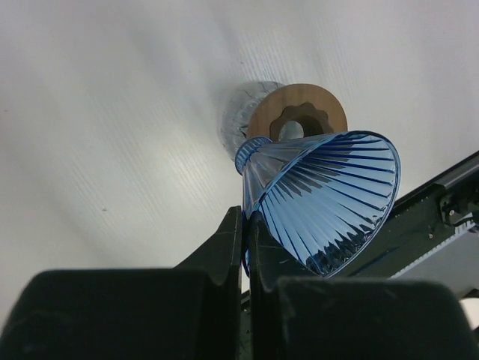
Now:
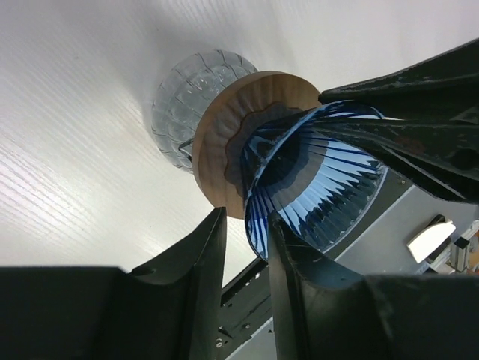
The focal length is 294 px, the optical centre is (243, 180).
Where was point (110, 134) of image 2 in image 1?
[194, 126]
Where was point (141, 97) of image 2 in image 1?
[220, 105]
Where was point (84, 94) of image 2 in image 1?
[186, 95]
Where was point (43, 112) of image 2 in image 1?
[159, 101]
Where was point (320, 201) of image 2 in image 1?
moved
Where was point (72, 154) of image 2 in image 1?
[167, 134]
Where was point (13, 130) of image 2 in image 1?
[139, 108]
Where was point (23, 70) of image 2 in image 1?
[157, 73]
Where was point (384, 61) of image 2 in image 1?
[409, 118]
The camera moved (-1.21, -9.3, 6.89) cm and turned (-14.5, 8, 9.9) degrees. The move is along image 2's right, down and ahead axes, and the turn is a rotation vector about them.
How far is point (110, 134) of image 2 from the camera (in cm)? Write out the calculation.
Same point in image 1: (194, 126)
Lens distortion: small
Without the rotation = (194, 126) rotated by (14.5, -8, -9.9) degrees = (128, 55)
Disparity in y = 55 - 134 = -79 px
Pixels from centre = 55 - 180 = -125 px
Depth = (focal length · move down - pixels from centre · move ahead) / disparity = (294 · (-9.3) - (-125) · 6.89) / (-79) = (-2734.2 - (-861.25)) / (-79) = -1872.95 / (-79) = 23.7 cm
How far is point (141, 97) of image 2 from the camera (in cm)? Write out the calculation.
Same point in image 1: (220, 105)
Lens distortion: small
Without the rotation = (220, 105) rotated by (14.5, -8, -9.9) degrees = (152, 25)
Disparity in y = 25 - 97 = -72 px
Pixels from centre = 25 - 180 = -155 px
Depth = (focal length · move down - pixels from centre · move ahead) / disparity = (294 · (-9.3) - (-155) · 6.89) / (-72) = (-2734.2 - (-1067.95)) / (-72) = -1666.25 / (-72) = 23.1 cm
